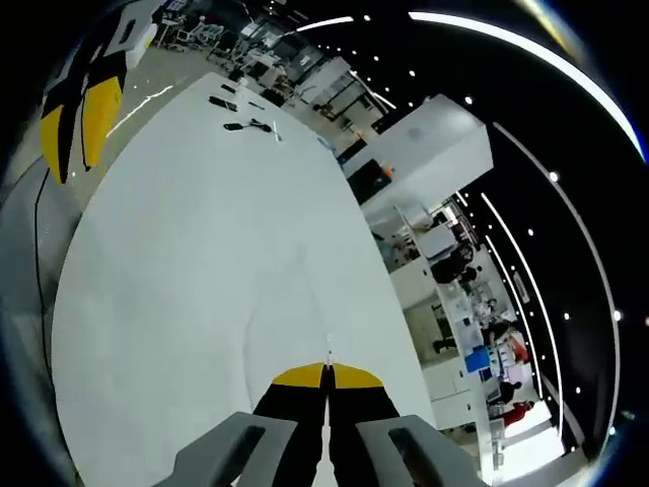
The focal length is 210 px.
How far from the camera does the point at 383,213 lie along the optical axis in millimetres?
2817

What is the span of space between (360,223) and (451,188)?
237.4 cm

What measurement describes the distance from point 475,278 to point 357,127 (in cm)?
543.1

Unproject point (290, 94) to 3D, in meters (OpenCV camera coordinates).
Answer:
(-0.927, -4.433, 4.357)

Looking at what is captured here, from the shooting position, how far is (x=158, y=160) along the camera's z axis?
0.38 m

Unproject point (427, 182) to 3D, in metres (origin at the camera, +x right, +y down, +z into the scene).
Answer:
(1.350, -1.056, 2.470)

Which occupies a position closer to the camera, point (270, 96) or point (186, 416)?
point (186, 416)

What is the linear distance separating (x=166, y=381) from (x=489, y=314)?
6.33m

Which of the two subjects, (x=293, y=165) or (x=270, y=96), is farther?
(x=270, y=96)

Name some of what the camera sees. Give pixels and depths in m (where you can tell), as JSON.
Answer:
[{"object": "table", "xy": [152, 264], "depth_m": 0.291}, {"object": "clear bag", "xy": [293, 293]}]

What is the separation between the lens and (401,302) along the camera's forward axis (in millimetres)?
2313

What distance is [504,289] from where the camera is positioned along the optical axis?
14.621 feet

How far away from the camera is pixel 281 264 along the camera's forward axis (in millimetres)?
547

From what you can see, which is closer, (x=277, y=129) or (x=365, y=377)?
(x=365, y=377)

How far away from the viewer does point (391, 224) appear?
3.07 m

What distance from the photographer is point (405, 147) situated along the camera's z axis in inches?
97.52

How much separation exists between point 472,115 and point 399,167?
1.41 meters

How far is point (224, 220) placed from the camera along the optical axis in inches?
18.50
